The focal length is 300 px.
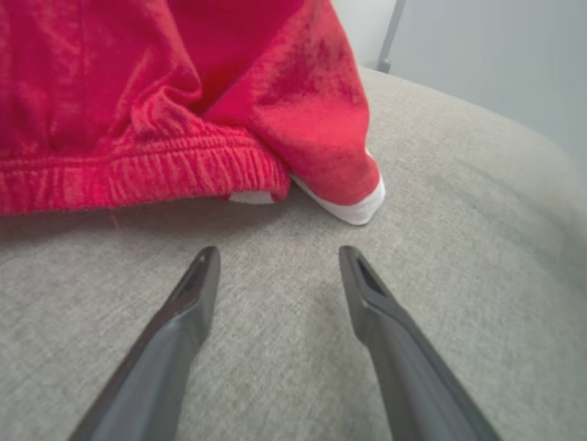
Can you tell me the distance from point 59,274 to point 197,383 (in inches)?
2.39

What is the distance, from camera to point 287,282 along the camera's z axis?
117mm

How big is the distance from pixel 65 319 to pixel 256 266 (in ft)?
0.21

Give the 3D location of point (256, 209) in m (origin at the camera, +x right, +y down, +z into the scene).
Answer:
(-0.018, -0.005, 0.145)

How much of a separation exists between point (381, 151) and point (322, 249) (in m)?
0.13

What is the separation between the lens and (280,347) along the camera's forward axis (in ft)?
0.32

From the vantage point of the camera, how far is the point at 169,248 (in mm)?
116

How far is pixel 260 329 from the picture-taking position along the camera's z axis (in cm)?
9.9

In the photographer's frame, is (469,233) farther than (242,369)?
Yes

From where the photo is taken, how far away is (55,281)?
9.4 cm

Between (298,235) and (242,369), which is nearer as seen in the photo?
(242,369)

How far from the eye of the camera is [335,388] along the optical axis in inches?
3.55

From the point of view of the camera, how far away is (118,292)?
0.10 m

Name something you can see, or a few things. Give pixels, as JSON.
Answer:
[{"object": "elastic waistband", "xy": [77, 177]}]

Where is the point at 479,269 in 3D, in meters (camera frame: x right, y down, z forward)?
(0.093, 0.025, 0.149)

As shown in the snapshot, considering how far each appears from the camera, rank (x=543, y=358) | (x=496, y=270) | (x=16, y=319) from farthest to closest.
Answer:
(x=496, y=270) → (x=543, y=358) → (x=16, y=319)

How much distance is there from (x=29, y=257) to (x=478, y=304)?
0.18m

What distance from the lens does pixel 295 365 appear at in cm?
9.3
